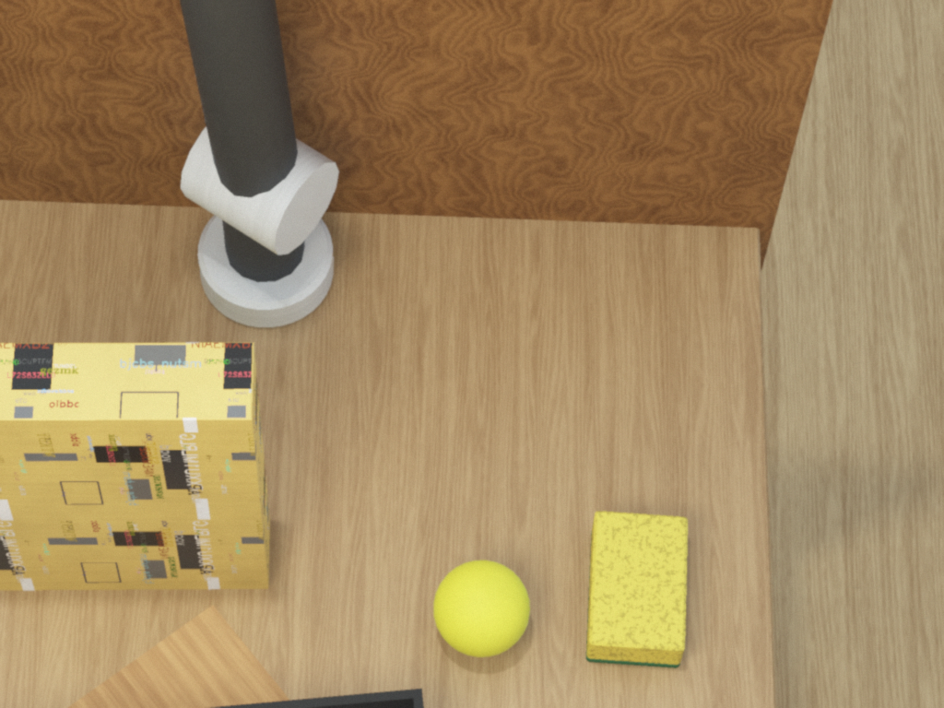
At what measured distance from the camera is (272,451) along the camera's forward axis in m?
1.845

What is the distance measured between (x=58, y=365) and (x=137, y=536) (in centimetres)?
18.2

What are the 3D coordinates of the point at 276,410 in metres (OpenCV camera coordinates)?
(-0.144, 0.042, 1.861)

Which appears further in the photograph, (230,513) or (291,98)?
(291,98)

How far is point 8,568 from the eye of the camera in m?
1.752

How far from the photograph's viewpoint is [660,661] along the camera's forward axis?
176.5 centimetres

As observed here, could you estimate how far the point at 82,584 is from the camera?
177.9 centimetres

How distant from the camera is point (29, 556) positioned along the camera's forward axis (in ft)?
5.693

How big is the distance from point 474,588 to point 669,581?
0.142m

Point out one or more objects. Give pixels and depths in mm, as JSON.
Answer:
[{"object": "sponge", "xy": [637, 589], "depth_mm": 1765}]

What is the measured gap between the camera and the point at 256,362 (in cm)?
187.9

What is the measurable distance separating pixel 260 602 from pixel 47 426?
0.936ft

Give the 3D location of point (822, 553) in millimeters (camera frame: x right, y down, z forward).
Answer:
(369, 210, 2671)

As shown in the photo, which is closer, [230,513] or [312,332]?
[230,513]

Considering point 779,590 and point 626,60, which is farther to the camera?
point 779,590

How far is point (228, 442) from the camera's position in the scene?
5.207 ft

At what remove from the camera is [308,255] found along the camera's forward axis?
6.179 feet

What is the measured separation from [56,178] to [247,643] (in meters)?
0.393
